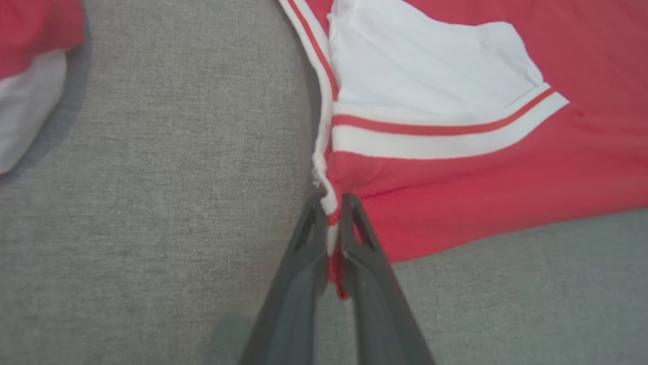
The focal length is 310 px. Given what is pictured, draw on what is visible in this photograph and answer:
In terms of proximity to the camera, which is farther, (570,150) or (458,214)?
(570,150)

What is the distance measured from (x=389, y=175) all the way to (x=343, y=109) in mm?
35

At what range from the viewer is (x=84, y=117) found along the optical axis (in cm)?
12.7

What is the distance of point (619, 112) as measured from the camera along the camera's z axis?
0.631ft

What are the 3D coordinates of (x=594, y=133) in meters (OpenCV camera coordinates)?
(0.164, -0.030, 0.177)

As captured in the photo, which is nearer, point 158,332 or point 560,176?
point 158,332

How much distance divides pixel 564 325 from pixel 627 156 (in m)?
0.113

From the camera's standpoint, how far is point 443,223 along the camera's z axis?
14.2 cm

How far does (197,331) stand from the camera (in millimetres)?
112

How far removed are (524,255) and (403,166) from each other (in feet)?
0.278

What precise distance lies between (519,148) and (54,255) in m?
0.208

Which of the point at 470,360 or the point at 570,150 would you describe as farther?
the point at 570,150

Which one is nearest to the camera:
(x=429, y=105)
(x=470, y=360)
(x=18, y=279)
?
(x=18, y=279)

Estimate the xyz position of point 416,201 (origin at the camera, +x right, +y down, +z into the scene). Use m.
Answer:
(0.042, 0.009, 0.139)

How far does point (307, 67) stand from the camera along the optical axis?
0.528ft

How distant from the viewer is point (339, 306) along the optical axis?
126 mm

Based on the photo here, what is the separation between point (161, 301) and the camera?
113 millimetres

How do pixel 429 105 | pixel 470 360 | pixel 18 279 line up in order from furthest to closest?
pixel 429 105
pixel 470 360
pixel 18 279

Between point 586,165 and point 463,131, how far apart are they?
0.288ft

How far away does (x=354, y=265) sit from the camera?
78 millimetres

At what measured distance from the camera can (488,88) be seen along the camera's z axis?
171 millimetres

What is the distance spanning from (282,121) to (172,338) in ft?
0.316

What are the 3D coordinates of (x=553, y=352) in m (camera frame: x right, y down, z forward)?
(0.110, 0.082, 0.141)
